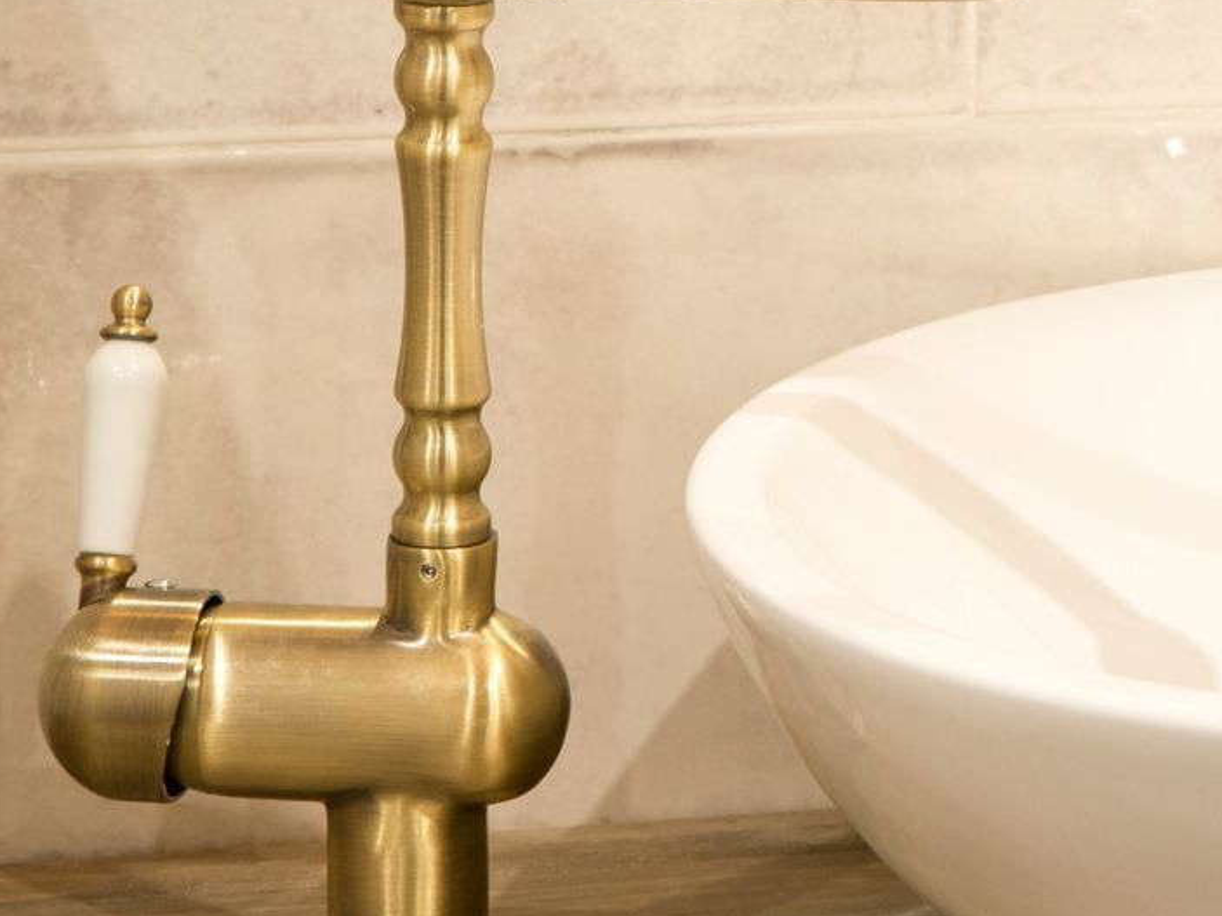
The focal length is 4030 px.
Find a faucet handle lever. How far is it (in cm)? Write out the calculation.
Location: (119, 424)
Opposite edges: (105, 555), (134, 285)
Span in pixels = √((134 − 105)² + (555 − 285)²) = 272 px
Real span ≈ 7.1 cm
Distance = focal length × real span ÷ span in pixels = 4030 × 7.1 ÷ 272 = 105.2 cm
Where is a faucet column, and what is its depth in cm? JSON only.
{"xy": [437, 471], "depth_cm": 104.4}
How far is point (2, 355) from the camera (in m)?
1.192
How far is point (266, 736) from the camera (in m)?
1.035
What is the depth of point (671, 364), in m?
1.222
